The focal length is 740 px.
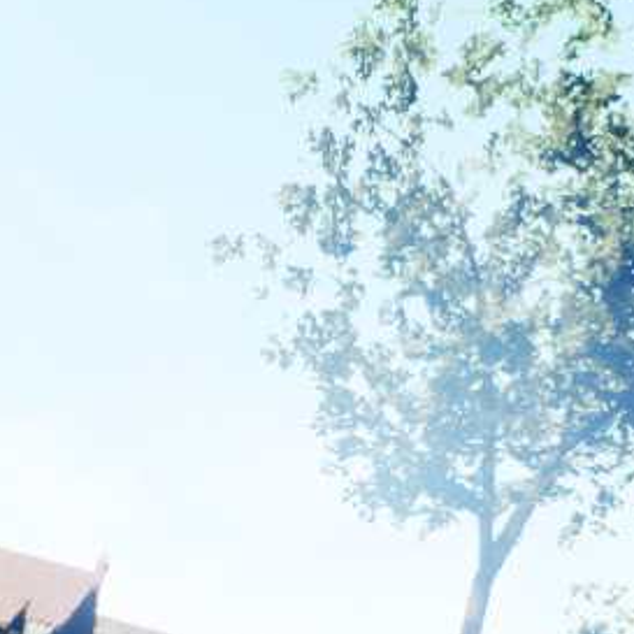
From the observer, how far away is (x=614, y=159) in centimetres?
1751

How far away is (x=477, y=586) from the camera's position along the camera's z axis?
18.2 metres

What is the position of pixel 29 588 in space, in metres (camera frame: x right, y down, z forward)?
(-17.18, 16.31, 41.92)

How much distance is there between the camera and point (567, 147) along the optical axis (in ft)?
58.8

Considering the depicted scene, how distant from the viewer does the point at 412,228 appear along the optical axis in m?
19.1

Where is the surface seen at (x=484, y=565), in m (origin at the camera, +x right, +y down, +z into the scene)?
(4.39, 6.54, 18.49)

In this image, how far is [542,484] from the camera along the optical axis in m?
19.4

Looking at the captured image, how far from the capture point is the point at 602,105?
1615 centimetres

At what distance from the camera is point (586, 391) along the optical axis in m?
24.6

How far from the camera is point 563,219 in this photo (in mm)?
18626

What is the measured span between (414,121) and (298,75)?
3.06m

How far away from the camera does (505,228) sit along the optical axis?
1940 centimetres

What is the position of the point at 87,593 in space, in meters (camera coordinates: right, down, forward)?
(-14.09, 17.03, 43.02)
